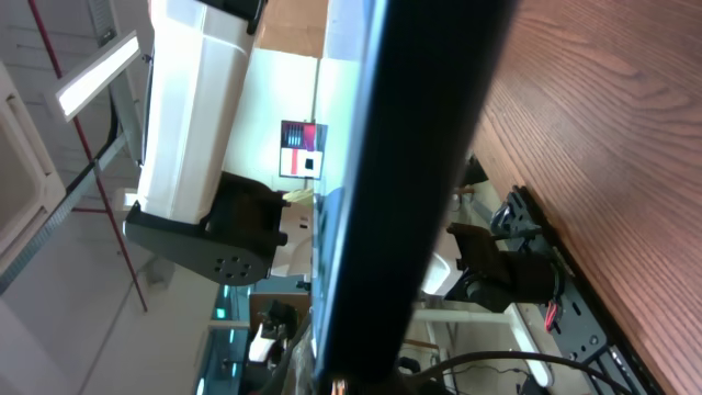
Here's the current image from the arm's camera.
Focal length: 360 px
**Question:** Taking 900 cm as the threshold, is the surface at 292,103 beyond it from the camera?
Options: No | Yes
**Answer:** No

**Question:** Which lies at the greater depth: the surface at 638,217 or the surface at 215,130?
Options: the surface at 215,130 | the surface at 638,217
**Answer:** the surface at 638,217

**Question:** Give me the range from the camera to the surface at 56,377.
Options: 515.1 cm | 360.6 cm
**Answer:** 360.6 cm

